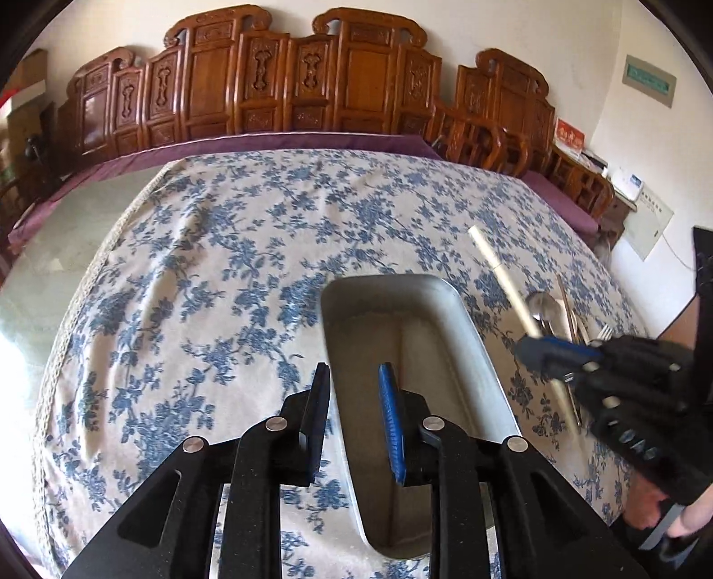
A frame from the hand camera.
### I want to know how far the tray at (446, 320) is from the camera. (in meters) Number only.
0.250

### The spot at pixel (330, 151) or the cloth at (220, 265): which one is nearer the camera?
cloth at (220, 265)

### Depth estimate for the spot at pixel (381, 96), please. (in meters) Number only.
1.024

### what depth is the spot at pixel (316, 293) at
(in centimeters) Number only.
28.2

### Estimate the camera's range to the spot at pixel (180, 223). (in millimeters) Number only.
335

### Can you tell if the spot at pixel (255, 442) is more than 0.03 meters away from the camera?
yes

